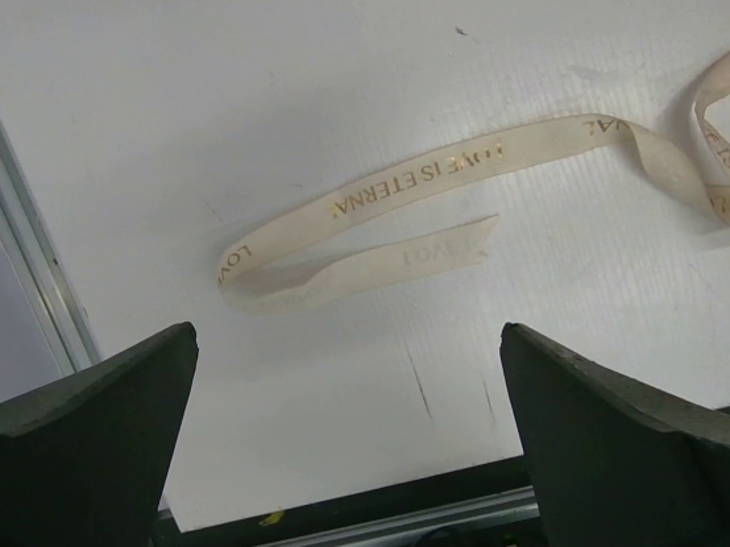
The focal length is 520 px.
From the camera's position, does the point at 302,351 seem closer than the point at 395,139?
No

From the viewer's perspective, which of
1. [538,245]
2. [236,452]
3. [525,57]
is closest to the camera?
[525,57]

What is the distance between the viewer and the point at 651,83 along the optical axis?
294mm

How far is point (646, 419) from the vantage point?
8.0cm

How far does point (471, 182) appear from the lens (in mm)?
314

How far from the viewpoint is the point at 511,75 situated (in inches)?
11.77

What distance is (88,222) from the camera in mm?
338

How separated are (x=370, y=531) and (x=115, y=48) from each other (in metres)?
0.373

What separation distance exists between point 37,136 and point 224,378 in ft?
0.659

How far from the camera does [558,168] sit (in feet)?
1.011

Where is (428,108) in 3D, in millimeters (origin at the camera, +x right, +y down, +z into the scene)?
(38, -97, 307)

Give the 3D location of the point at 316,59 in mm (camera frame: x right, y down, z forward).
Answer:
(-29, -126, 305)

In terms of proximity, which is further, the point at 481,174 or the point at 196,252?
the point at 196,252

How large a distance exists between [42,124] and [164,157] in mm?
83

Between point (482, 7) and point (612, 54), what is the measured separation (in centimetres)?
7.7

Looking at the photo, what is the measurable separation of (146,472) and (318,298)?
22.8cm

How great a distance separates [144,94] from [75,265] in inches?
4.92

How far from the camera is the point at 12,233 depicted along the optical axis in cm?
35.7

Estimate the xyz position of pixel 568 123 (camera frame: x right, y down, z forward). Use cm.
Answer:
(11.7, -8.6, 29.9)

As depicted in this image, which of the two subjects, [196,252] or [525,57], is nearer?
[525,57]

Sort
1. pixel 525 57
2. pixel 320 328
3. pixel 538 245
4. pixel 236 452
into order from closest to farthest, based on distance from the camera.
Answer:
pixel 525 57 < pixel 538 245 < pixel 320 328 < pixel 236 452

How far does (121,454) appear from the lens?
3.97 inches

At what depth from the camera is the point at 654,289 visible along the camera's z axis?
320mm
